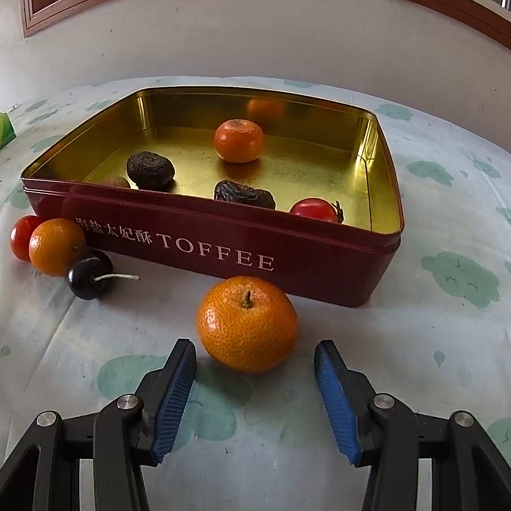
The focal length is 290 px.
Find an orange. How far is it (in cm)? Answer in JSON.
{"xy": [246, 321], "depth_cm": 10.5}
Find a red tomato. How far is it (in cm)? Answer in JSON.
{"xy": [21, 233], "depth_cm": 14.3}
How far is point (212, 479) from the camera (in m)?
0.092
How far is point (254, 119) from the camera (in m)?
0.251
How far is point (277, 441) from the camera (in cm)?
10.4
